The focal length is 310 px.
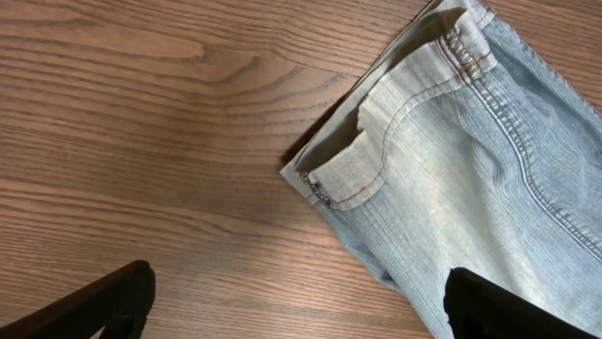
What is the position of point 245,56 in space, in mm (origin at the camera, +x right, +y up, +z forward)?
(-41, 82, 219)

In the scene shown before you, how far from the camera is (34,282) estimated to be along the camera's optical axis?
239 mm

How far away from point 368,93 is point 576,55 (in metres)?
0.167

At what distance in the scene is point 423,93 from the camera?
223 mm

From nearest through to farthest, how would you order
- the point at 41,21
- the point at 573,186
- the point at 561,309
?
the point at 41,21, the point at 573,186, the point at 561,309

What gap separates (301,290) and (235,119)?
15.0cm

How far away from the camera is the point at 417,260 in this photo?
0.246 meters

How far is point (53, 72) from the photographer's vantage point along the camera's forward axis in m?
0.211

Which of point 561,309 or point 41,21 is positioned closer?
point 41,21

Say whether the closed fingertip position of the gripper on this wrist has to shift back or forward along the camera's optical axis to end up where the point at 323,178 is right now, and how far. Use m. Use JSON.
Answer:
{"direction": "forward", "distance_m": 0.132}

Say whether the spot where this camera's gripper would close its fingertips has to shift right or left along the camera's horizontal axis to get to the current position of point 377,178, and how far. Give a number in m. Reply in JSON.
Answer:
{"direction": "right", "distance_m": 0.058}

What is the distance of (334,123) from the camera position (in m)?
0.231

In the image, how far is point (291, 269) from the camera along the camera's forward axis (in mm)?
253

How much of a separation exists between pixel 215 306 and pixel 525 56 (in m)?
0.313

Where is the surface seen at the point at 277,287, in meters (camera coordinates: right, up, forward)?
(-0.021, -0.098, 0.255)

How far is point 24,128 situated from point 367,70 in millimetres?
251

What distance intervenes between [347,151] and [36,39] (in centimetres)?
22.8

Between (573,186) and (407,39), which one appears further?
(573,186)

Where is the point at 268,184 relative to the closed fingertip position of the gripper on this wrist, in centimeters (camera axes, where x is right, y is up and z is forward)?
(-2.5, 2.3, 14.2)

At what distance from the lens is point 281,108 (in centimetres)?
22.7

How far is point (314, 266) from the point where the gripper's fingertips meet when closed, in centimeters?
16.6

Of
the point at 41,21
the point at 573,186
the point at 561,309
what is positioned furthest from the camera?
the point at 561,309

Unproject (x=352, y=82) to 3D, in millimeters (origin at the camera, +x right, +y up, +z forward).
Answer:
(37, 65, 228)

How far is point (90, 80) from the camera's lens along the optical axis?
0.214 meters

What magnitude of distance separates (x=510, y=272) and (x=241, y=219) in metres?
0.230

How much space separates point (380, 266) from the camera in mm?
258

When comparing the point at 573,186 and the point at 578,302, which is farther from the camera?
the point at 578,302
